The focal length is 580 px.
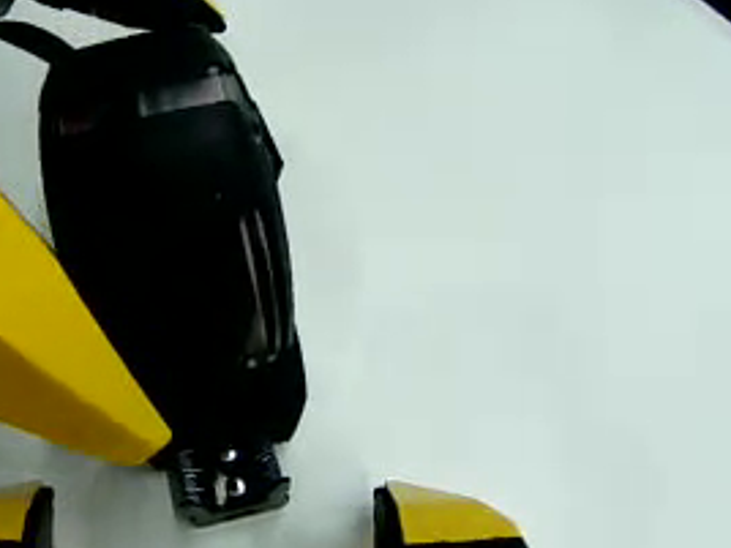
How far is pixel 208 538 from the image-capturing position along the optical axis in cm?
12.8

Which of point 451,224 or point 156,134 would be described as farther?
point 451,224

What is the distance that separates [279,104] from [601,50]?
181 millimetres

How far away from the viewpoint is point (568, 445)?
0.506ft

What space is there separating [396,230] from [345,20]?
0.432ft

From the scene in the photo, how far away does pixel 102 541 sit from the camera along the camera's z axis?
0.401 ft

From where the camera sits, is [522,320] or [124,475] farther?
[522,320]

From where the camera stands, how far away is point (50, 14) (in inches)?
10.10

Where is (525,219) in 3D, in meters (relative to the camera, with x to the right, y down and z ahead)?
(0.057, -0.018, 0.200)

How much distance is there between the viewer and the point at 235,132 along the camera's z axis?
9.6cm

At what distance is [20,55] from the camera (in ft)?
0.76

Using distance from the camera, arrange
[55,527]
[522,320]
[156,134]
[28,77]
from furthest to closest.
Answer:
[28,77]
[522,320]
[55,527]
[156,134]

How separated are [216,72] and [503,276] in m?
0.12

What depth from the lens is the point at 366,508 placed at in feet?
0.45

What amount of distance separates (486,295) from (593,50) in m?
0.18

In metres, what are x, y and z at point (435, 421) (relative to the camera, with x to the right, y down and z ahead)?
(0.020, 0.039, 0.154)

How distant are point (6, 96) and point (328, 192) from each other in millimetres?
153

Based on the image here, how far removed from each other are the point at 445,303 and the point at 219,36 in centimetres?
16.5

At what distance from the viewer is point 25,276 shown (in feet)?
0.21

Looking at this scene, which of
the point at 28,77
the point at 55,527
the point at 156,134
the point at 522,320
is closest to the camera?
the point at 156,134

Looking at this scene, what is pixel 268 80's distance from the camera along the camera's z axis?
9.09 inches

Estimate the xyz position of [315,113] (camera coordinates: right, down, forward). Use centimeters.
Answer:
(-1.8, -6.3, 22.1)
